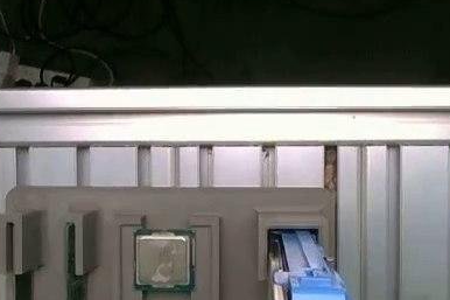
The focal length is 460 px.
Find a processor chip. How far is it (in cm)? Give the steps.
Pixel: (162, 251)
Opposite edges: (163, 231), (163, 290)
Apparent span = 290 − 231 = 59 px
Physical span ≈ 3.5 cm
Depth = focal length × physical span / apparent span = 460 × 3.5 / 59 = 27.3 cm
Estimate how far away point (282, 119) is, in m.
0.292
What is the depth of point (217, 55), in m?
1.107
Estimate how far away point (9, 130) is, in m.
0.294
